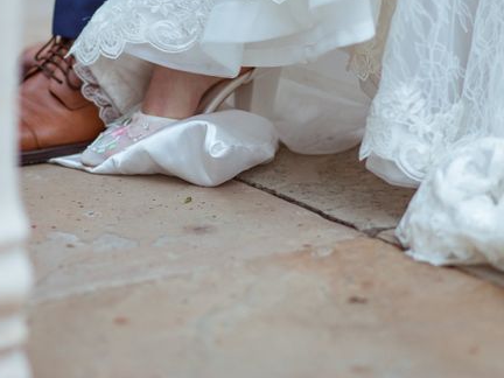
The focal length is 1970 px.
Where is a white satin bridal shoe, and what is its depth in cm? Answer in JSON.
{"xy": [156, 123], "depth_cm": 253.0}
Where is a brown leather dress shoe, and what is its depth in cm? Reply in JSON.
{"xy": [44, 111], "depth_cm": 259.6}
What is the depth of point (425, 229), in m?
2.236
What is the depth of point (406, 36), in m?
2.349
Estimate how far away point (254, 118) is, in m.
2.557
